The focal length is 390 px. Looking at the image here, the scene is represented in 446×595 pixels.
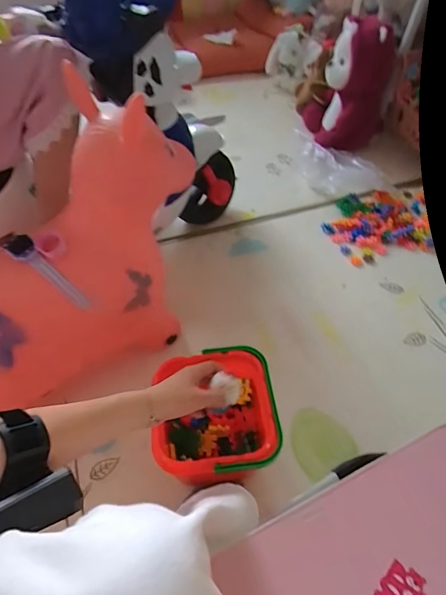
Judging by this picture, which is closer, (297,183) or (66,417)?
(66,417)

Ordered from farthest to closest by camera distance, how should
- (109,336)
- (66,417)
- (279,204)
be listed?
(279,204) → (109,336) → (66,417)

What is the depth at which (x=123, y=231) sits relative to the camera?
0.65 metres

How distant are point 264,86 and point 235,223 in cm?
77.5

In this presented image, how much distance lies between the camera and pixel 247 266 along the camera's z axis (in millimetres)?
944

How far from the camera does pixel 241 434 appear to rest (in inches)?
25.17

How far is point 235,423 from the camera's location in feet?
2.10

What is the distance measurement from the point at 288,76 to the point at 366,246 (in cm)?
83.3

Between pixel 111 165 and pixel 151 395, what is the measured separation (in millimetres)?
358

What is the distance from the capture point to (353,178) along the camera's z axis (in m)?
1.07

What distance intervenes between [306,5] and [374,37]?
0.67m

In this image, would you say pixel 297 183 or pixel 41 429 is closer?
pixel 41 429

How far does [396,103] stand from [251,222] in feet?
1.95

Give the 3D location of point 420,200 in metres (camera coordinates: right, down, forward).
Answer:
(0.543, -0.266, 1.077)

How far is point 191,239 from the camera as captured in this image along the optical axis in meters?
1.01

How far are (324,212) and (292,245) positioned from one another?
160 millimetres

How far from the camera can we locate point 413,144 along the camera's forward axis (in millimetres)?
1172

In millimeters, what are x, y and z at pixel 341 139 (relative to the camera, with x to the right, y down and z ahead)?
(358, -475, 1177)

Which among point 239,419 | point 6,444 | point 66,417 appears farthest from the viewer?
point 239,419

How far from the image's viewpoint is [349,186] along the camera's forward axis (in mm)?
1072

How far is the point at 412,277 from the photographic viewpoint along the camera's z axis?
92.5cm

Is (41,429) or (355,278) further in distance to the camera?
(355,278)

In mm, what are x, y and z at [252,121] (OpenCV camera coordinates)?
(104, -630, 1403)
